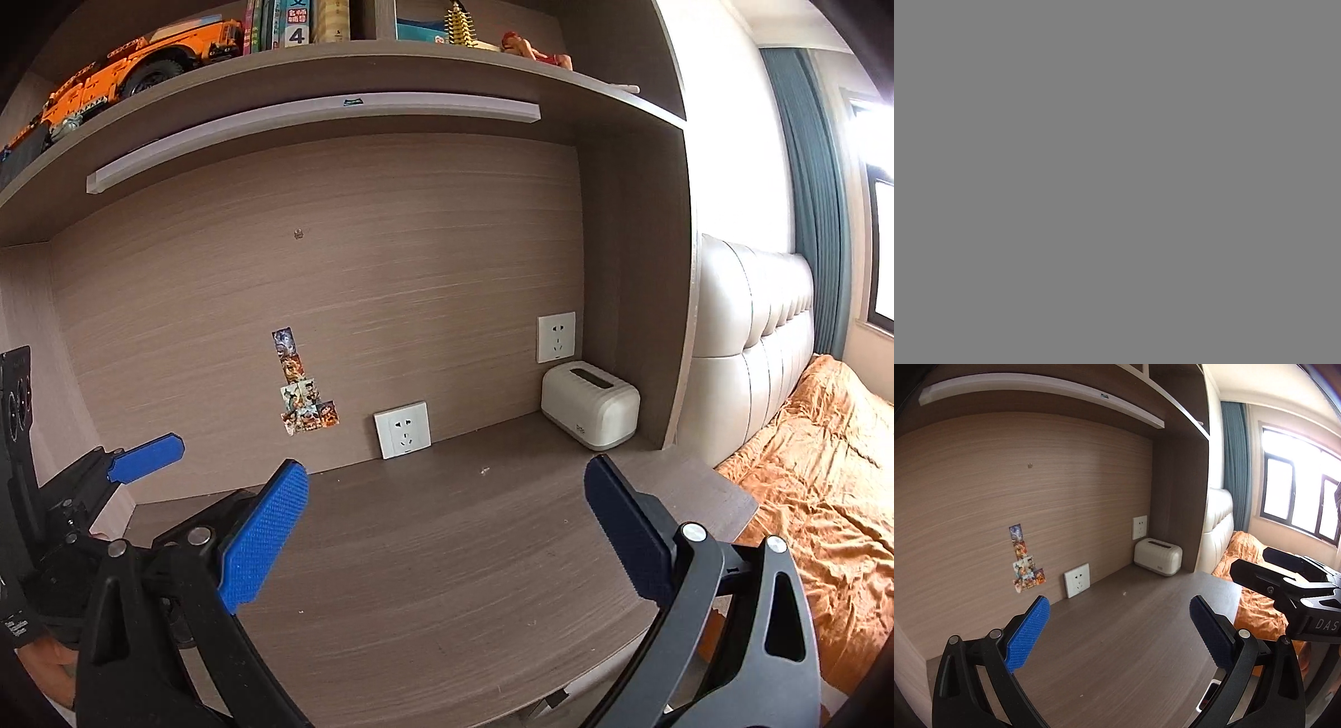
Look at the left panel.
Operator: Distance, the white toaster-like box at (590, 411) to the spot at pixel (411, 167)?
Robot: 44.9 cm
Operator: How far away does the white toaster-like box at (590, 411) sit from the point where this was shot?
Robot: 49.7 cm
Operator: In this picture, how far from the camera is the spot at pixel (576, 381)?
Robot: 54.3 cm
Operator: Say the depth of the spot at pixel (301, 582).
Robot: 32.0 cm
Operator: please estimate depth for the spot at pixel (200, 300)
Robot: 37.4 cm
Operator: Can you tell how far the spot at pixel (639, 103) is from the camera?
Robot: 25.8 cm
